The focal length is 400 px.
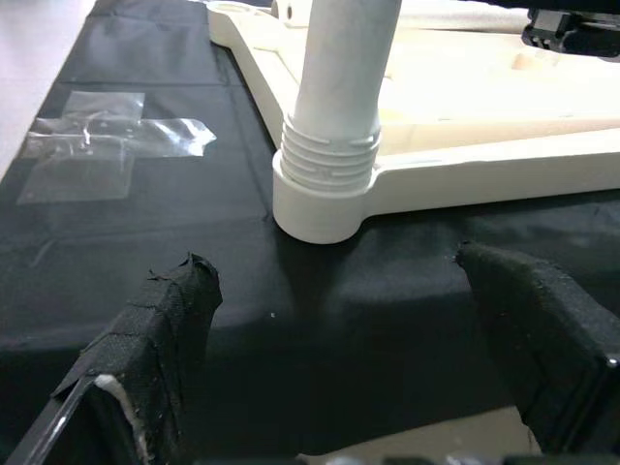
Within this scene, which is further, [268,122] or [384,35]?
[268,122]

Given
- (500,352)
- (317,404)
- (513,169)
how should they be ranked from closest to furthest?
(500,352) → (317,404) → (513,169)

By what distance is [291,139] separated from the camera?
0.665 feet

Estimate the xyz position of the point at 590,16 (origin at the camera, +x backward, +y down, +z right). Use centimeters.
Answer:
(-16.6, -9.2, 11.9)

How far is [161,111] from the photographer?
0.33 m

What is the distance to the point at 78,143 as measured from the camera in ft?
0.91

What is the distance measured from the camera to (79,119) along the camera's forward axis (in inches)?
11.85

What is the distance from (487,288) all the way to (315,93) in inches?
5.04

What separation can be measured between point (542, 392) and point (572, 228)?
0.25 m

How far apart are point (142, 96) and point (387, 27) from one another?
0.26 meters

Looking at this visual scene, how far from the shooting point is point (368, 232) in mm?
247

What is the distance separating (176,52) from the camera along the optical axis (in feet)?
1.43

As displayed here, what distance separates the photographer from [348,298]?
8.25 inches

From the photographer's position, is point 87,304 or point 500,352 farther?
point 87,304

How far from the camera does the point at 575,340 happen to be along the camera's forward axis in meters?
0.06

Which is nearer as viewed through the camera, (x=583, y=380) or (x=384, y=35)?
(x=583, y=380)

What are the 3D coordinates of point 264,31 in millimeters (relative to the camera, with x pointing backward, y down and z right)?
(-427, -221, -52)

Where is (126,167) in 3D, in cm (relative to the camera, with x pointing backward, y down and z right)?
(-26.5, -4.4, -12.6)

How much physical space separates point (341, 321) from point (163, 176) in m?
0.16

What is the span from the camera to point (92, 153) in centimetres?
26.9

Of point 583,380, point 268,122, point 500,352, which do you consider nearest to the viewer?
point 583,380

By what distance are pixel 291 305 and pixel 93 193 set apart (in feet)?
0.47

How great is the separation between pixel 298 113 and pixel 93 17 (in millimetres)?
456
